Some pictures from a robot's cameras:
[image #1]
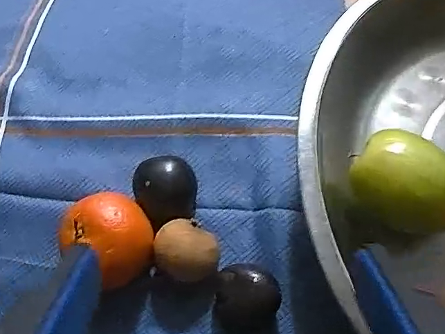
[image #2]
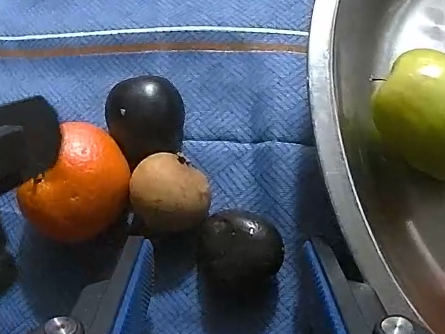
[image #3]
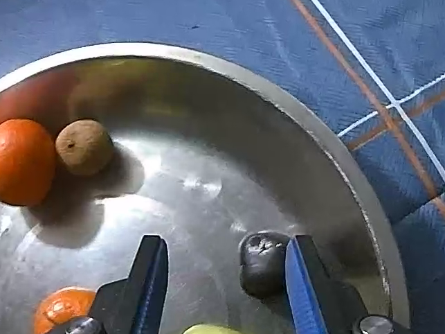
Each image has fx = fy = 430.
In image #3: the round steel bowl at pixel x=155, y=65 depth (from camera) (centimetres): 18
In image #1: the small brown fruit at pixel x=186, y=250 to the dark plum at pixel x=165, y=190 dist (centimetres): 3
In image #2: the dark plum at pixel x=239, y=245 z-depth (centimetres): 12
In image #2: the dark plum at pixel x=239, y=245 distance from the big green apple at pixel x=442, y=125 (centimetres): 7
